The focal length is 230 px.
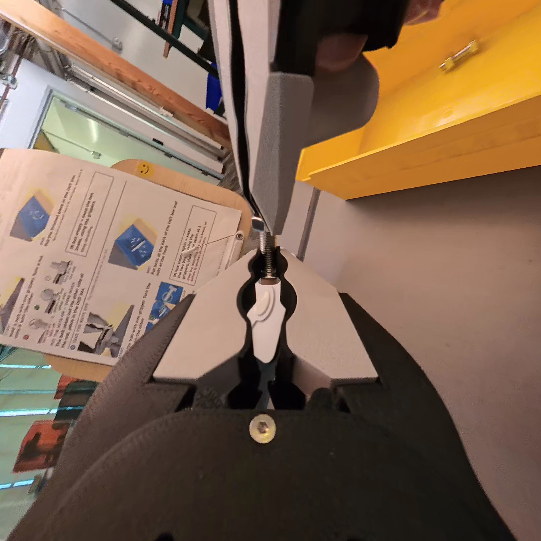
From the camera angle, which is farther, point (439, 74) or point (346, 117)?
point (439, 74)

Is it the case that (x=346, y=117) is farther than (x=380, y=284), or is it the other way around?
(x=380, y=284)

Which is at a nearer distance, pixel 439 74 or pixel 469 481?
pixel 469 481

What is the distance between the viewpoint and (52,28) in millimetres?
1925

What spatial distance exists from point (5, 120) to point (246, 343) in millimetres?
4452

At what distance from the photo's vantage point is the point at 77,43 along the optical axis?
200.7 cm

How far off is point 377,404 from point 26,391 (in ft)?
21.630

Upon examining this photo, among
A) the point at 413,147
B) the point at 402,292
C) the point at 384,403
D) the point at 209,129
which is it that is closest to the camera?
the point at 384,403

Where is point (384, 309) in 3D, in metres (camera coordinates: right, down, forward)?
(0.142, 0.049, 0.283)

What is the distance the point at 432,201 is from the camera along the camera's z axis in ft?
0.891

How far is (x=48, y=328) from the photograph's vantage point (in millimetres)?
320

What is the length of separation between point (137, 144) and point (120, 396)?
14.984ft

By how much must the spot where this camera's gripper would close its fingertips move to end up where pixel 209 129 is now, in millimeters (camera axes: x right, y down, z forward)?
(-712, -1629, 2497)

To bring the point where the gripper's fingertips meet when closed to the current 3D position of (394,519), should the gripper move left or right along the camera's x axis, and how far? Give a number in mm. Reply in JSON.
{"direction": "right", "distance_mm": 22}

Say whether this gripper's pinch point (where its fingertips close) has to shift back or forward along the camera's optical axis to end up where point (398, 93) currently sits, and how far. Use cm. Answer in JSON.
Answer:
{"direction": "forward", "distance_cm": 20.3}

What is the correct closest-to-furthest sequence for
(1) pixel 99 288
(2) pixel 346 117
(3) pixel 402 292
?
(2) pixel 346 117 < (3) pixel 402 292 < (1) pixel 99 288

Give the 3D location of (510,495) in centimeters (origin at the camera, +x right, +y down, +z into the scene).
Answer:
(17.7, 16.6, 16.7)

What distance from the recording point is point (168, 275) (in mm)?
356

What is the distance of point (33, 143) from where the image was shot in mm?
2845

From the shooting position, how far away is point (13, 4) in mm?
1805

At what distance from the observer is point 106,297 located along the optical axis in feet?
1.104

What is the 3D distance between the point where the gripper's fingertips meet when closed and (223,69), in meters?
0.096

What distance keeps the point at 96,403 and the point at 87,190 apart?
39.2cm

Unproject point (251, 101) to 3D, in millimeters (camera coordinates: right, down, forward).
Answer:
(-7, -62, 83)

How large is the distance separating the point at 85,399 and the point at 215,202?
473.2cm

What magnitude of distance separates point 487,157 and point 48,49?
467.3 cm

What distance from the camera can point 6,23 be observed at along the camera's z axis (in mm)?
2035
